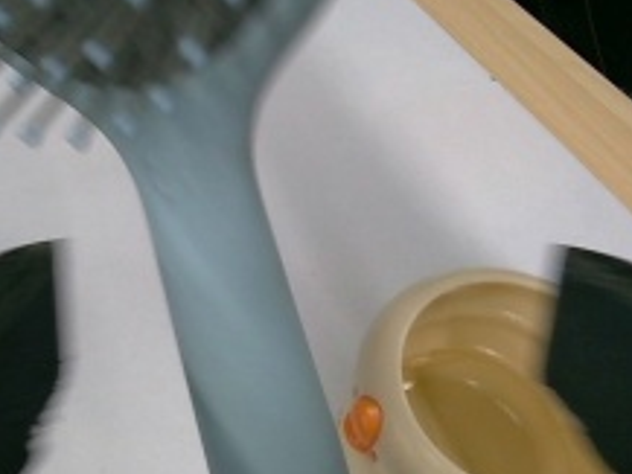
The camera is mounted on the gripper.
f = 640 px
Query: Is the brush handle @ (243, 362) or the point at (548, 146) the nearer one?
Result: the brush handle @ (243, 362)
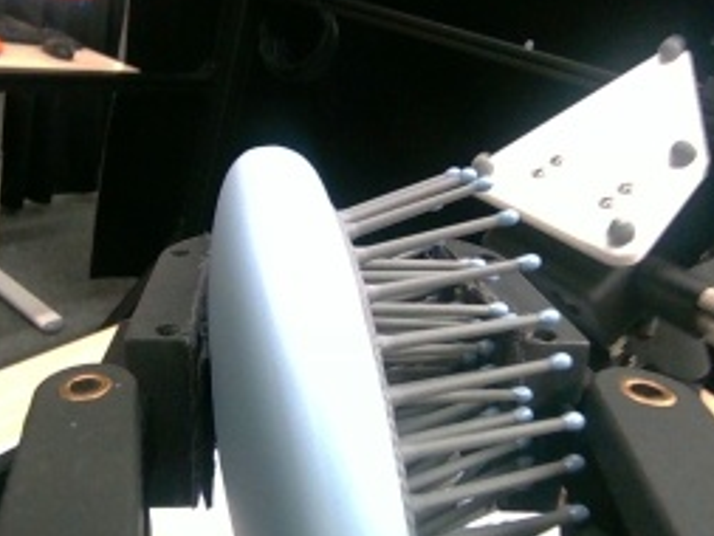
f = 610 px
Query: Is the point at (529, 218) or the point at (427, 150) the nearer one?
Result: the point at (529, 218)
